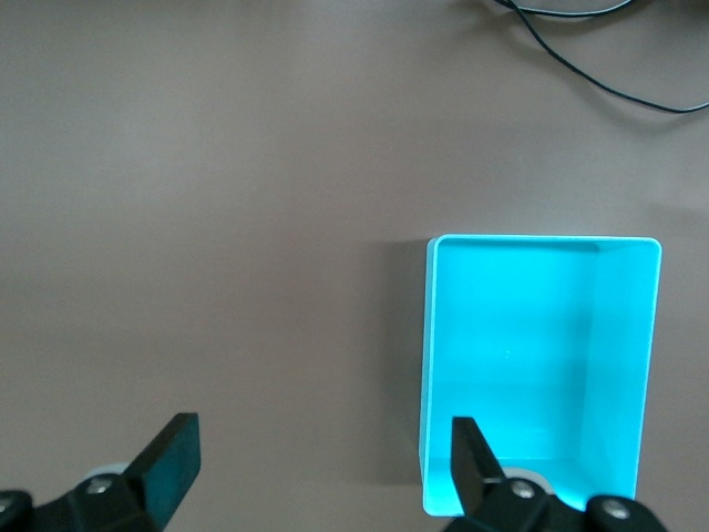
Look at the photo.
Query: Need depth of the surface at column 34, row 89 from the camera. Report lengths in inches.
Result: In camera coordinates, the surface at column 34, row 89 has a depth of 20.4 inches.
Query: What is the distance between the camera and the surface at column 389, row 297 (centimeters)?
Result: The surface at column 389, row 297 is at a depth of 55.3 centimeters.
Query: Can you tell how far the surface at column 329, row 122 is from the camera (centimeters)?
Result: The depth of the surface at column 329, row 122 is 52.6 centimeters.
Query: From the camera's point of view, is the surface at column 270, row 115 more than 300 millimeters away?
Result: yes
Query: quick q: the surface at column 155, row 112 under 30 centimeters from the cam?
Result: no
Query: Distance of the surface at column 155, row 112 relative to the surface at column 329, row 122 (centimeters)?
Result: The distance of the surface at column 329, row 122 from the surface at column 155, row 112 is about 21.4 centimeters.
